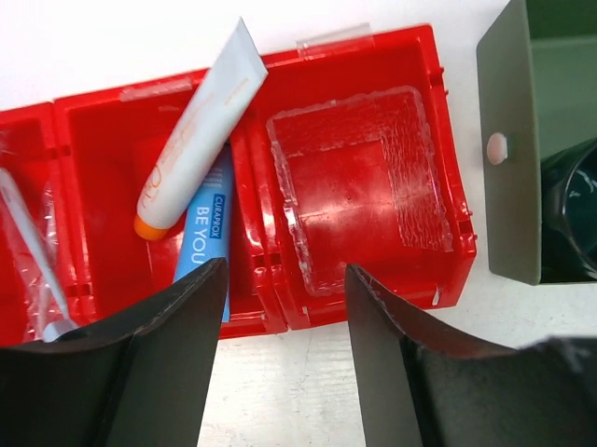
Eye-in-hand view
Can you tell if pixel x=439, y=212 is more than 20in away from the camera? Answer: no
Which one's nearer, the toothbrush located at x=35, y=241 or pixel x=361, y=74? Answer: pixel x=361, y=74
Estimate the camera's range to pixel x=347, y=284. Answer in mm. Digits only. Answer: 139
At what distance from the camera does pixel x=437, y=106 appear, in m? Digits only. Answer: 0.209
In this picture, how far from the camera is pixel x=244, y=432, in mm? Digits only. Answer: 296
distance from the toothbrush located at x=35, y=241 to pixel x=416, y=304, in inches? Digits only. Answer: 11.2
